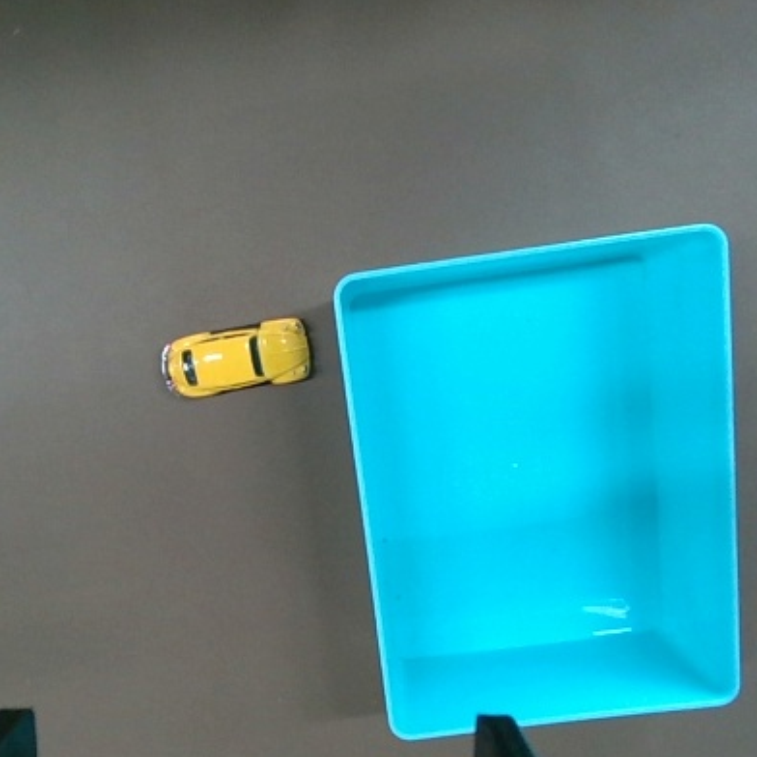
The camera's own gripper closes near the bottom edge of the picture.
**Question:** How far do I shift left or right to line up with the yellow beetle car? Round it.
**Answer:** From here, 6cm to the left.

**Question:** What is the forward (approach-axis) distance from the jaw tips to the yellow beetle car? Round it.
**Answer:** 39cm from the fingertips.

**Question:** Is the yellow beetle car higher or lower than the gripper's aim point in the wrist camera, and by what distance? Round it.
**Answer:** Should be 8cm up.

